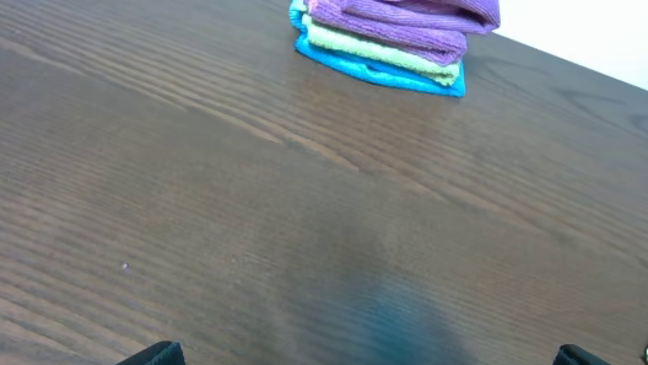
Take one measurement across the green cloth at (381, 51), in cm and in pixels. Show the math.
True size ≈ 14.9 cm
Endpoints: (307, 28), (458, 76)
Size in the image = √((458 − 307)² + (76 − 28)²) = 158 px
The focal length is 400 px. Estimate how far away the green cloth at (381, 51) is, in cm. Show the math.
Distance = focal length × true size ÷ size in the image = 400 × 14.9 ÷ 158 = 37.7 cm
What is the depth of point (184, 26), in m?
0.370
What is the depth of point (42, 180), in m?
0.235
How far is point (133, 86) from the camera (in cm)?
30.3
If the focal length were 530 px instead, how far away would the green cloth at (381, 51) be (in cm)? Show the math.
Distance = focal length × true size ÷ size in the image = 530 × 14.9 ÷ 158 = 50.0 cm
